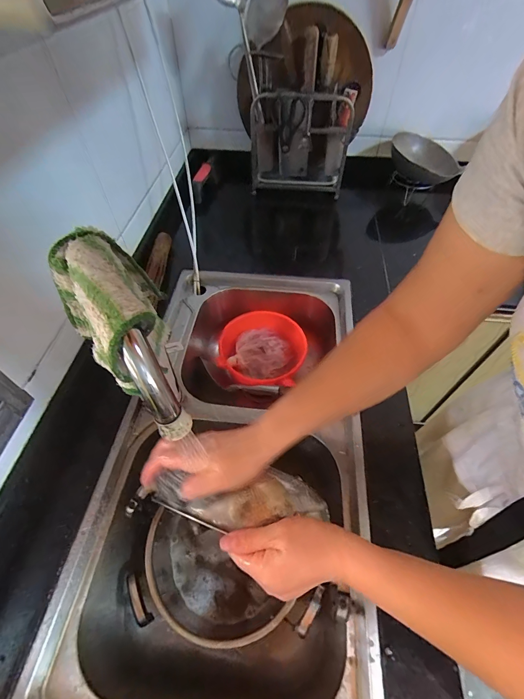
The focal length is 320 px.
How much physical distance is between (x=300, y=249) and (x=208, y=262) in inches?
12.63

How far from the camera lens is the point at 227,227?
105.8 cm

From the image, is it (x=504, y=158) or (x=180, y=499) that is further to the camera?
(x=180, y=499)

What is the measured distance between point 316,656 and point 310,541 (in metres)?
0.30

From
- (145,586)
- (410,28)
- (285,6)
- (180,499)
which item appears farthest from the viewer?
(410,28)

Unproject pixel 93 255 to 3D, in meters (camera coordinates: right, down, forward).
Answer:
(-0.120, -0.067, 0.229)

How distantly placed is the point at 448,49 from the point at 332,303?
77.5 centimetres

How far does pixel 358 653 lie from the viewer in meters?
0.38

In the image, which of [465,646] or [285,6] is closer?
[465,646]

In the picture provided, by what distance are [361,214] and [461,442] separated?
0.84m

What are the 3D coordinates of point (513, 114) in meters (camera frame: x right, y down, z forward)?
(0.167, -0.156, 0.213)

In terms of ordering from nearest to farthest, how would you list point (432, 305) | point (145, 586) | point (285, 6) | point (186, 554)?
point (432, 305)
point (145, 586)
point (186, 554)
point (285, 6)

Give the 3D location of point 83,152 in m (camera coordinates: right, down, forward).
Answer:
(-0.374, -0.411, 0.669)

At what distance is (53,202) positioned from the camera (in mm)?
780

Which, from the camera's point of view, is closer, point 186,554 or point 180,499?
point 180,499

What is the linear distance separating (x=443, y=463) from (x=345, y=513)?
0.23 meters

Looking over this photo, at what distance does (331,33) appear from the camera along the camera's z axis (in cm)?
70.5

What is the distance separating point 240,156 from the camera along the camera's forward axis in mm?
974

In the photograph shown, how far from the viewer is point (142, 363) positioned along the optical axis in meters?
0.24

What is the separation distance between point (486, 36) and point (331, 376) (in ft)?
3.67

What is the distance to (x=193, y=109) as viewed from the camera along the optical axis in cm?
93.3

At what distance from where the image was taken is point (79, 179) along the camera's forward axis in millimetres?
749

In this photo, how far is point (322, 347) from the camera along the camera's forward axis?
79.5 centimetres
